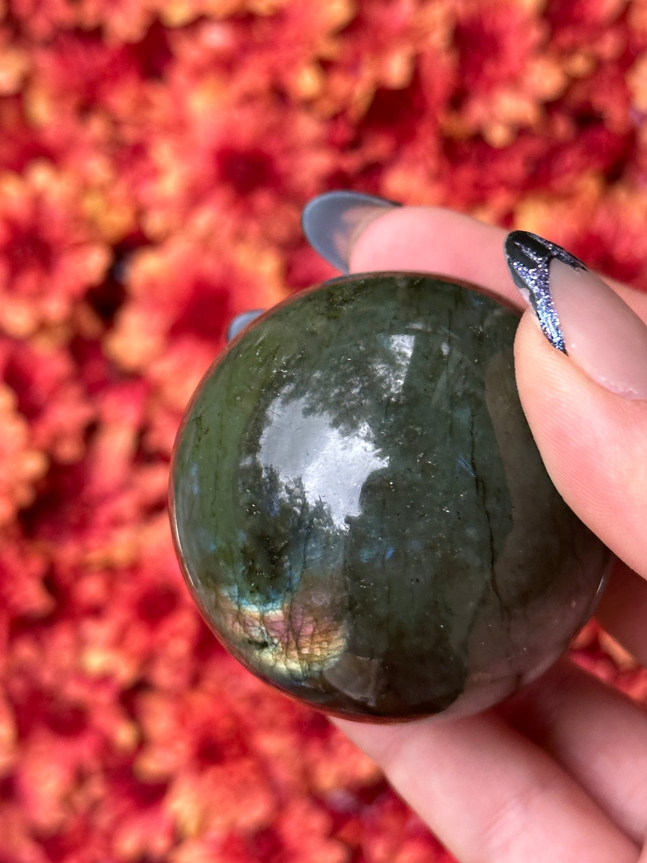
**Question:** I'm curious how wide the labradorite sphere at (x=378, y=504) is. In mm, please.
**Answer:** 50

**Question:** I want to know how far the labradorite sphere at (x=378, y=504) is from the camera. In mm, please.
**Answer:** 135

